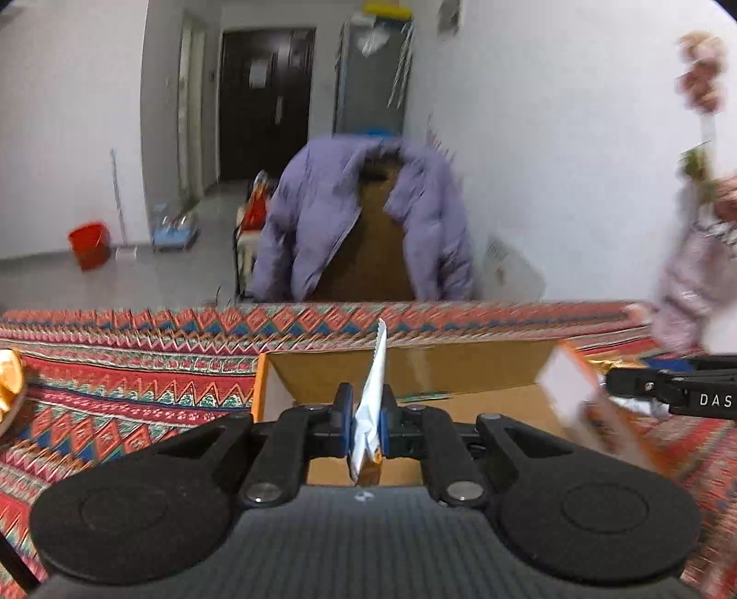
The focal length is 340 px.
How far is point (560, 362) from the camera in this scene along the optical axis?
1.143 feet

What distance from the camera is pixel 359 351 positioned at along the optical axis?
312 millimetres

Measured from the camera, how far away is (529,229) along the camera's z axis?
1.143 m

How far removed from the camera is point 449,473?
6.5 cm

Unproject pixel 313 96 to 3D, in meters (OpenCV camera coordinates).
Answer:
(-0.669, -2.672, 3.737)

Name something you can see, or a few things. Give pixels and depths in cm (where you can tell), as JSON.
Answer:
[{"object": "white packet", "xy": [374, 387]}, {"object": "cardboard box", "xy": [484, 369], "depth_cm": 35.2}]

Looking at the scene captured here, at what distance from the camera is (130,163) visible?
1.880 metres

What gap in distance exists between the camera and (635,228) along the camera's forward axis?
2.191 feet

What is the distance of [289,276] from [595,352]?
3.200 feet

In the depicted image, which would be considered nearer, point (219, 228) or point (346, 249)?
point (346, 249)

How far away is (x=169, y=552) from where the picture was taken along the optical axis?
0.037m

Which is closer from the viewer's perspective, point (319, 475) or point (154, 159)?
point (319, 475)

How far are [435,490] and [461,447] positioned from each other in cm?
2.0

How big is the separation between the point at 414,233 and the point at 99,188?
241.5cm

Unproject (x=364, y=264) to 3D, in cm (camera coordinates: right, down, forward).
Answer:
(-0.7, -13.8, 110.1)

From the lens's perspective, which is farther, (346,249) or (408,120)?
(408,120)

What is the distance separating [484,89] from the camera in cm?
131.3

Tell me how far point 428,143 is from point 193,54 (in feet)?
9.247
